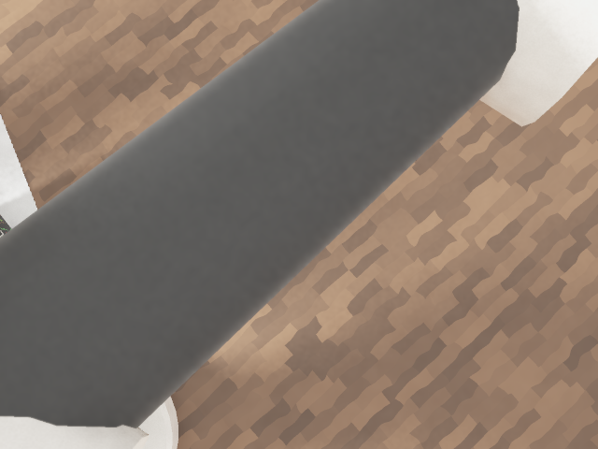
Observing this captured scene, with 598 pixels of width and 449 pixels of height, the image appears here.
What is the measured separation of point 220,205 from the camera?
0.196m

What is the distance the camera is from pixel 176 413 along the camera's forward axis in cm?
50.9

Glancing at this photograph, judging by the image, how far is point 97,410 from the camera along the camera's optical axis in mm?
182

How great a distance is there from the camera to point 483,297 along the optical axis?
1.749ft

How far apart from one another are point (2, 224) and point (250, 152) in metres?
0.402

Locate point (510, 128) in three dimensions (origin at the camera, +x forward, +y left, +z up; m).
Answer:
(0.554, -0.201, 0.091)

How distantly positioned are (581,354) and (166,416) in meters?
0.371

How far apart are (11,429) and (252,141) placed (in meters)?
0.116

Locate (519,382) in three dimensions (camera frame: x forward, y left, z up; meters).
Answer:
(0.524, -0.198, -0.142)

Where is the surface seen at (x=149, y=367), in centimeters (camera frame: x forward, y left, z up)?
(19.0, 4.9, -4.6)

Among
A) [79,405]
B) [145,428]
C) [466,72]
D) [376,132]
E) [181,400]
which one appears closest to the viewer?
[79,405]

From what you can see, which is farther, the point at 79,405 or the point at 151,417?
the point at 151,417

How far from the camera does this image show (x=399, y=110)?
0.748ft

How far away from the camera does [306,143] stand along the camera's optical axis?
0.687 ft

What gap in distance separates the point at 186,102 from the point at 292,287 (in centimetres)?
32.5

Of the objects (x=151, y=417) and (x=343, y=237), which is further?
(x=343, y=237)

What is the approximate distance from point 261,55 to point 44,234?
0.346ft

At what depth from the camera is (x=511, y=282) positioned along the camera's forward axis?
1.756 feet

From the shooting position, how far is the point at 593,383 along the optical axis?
0.525 metres

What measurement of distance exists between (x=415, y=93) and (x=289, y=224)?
0.076 metres

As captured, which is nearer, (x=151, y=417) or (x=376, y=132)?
(x=376, y=132)

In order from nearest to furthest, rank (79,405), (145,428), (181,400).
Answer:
(79,405), (145,428), (181,400)

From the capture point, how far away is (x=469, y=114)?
555 millimetres
